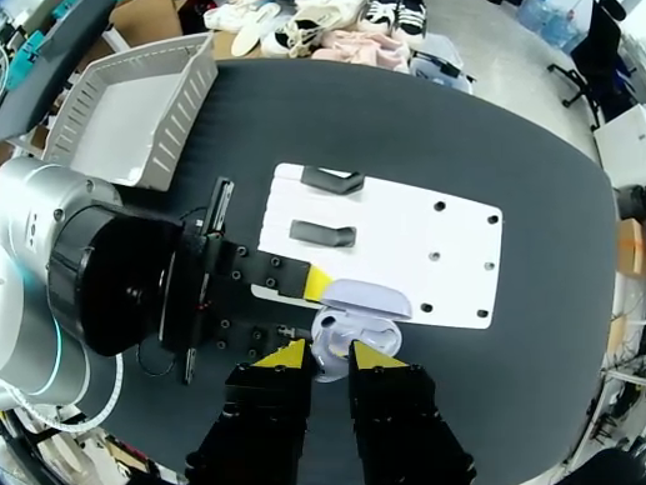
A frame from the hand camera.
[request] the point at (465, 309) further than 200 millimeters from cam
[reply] yes
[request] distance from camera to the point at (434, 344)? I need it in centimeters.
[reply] 28.6 centimeters
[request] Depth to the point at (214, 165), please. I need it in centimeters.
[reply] 31.9 centimeters
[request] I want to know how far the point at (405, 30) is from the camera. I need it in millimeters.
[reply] 558 millimeters
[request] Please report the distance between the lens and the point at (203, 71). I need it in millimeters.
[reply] 295 millimeters
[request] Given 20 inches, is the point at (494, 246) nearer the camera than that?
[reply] yes
